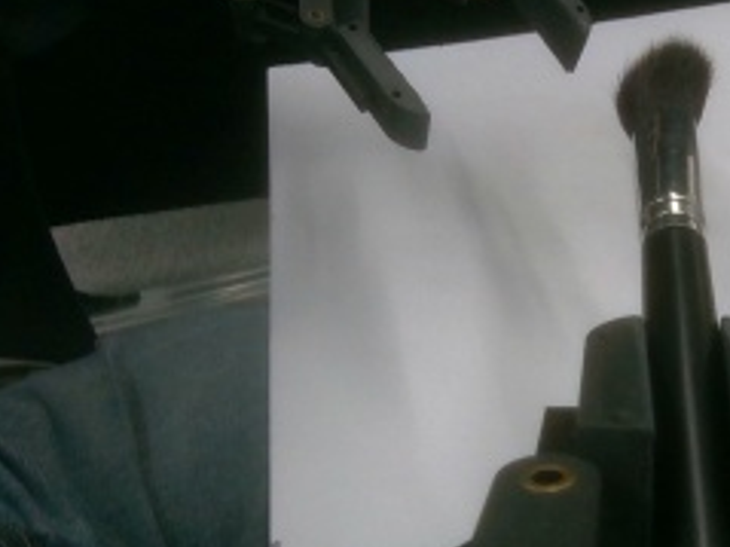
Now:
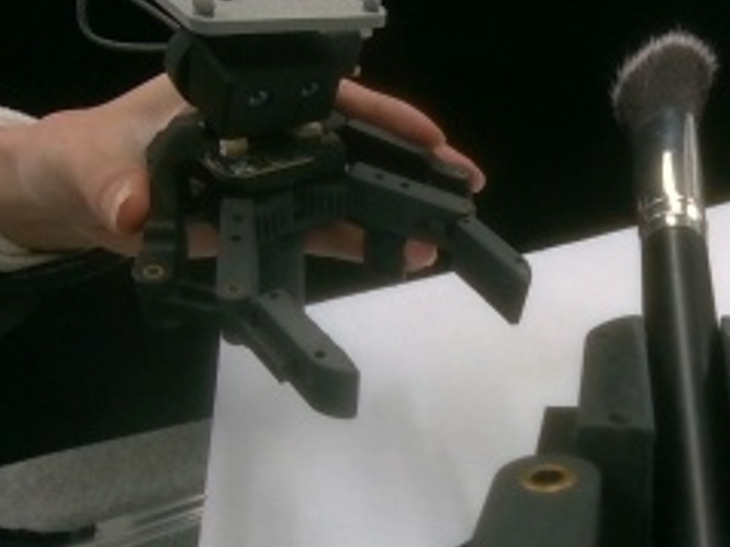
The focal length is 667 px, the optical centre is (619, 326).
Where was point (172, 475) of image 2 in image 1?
[207, 253]
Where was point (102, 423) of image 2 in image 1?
[136, 196]
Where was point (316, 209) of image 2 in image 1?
out of view
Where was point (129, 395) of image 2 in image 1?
[160, 171]
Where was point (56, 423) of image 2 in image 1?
[92, 192]
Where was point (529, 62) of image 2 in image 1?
out of view
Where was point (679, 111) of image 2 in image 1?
moved
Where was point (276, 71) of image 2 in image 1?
out of view
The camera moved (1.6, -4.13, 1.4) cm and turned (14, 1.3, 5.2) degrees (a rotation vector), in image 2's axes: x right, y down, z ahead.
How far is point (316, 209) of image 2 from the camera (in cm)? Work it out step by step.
Match in image 1: out of view, so can't triangulate
Estimated depth ≈ 24.7 cm
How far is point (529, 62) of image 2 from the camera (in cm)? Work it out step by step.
Match in image 1: out of view, so can't triangulate
Estimated depth ≈ 102.5 cm
